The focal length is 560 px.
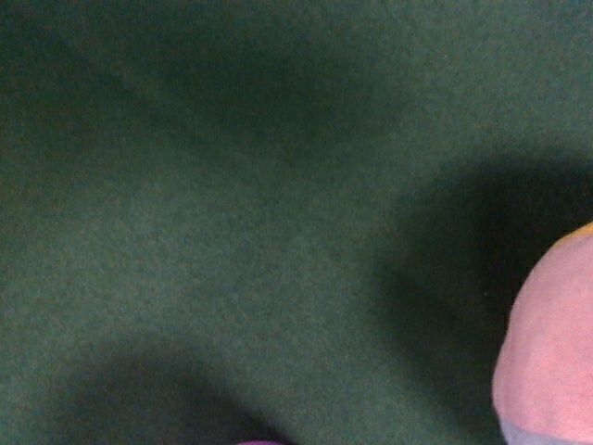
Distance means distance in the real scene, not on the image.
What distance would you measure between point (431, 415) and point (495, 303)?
47 mm

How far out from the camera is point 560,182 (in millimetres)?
206

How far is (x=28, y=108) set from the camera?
209 mm

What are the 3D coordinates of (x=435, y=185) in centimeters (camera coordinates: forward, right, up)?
(20.6, 5.0, 1.4)

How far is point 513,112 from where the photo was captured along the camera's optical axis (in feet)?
0.676

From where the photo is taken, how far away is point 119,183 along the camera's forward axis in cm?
20.9

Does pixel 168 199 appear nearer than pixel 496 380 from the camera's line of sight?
No

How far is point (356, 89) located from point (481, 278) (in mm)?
83

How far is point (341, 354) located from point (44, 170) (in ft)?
0.422

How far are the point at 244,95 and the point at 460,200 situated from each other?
0.088 metres

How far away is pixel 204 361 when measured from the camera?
0.683ft

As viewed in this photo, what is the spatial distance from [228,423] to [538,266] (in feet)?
0.397

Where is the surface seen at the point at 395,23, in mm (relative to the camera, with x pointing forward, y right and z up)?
(207, 36, 73)

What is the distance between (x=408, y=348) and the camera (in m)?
0.206

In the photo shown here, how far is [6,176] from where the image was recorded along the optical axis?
210 millimetres

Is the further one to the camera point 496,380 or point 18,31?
point 18,31

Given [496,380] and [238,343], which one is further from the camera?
[238,343]

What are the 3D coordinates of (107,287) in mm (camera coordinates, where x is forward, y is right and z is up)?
(209, -70, -24)

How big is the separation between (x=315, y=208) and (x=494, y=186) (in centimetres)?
6.5

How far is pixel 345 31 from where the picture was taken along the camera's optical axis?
207mm

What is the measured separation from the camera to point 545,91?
206 mm
